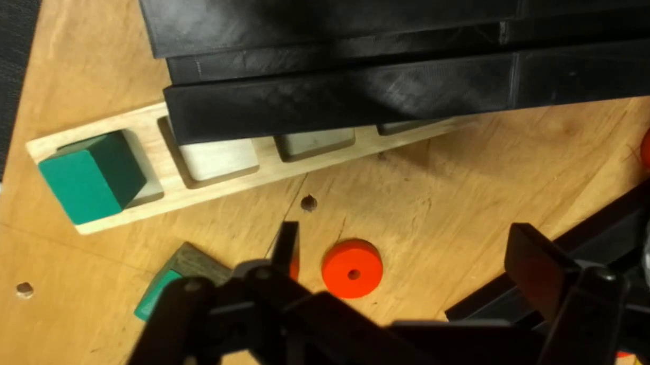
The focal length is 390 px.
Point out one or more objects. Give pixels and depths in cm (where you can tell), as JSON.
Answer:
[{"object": "slotted wooden tray", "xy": [155, 151], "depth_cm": 19.2}, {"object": "green block", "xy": [91, 177], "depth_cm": 17.2}, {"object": "orange-red ring", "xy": [353, 268]}]

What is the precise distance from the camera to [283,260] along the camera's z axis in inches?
4.98

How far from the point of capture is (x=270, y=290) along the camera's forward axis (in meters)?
0.108

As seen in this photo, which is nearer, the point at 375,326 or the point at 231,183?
the point at 375,326

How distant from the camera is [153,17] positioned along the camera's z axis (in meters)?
0.156

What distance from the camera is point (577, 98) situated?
0.173 meters

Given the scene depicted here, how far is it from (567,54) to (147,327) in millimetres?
186

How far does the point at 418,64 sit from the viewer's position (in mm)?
166

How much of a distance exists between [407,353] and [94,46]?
0.192 meters

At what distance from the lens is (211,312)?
0.105 meters

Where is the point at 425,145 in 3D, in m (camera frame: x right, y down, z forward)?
(0.055, -0.020, 0.213)

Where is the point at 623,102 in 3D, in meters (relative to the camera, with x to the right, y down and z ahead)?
(0.163, -0.044, 0.210)

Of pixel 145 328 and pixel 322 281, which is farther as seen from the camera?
pixel 322 281

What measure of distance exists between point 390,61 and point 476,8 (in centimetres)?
4.0

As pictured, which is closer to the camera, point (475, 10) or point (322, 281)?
point (475, 10)

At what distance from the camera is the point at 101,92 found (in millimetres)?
193

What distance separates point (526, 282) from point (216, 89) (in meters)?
0.145

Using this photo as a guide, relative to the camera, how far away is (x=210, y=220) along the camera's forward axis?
0.731 ft
